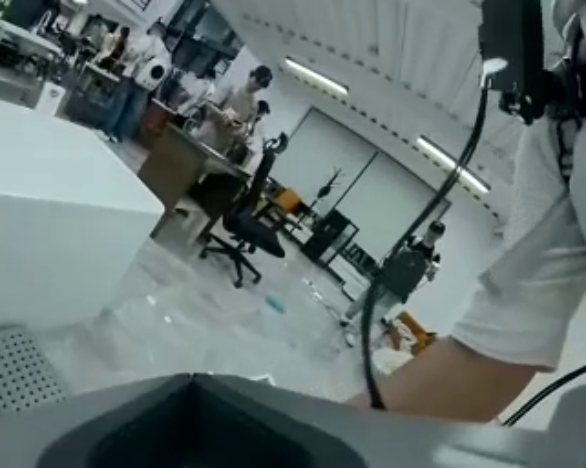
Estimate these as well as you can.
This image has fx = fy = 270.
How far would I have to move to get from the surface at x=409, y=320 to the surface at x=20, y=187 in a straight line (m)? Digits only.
5.06
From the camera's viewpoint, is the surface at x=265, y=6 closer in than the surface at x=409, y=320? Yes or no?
Yes
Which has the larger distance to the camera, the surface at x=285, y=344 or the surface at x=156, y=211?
surface at x=285, y=344
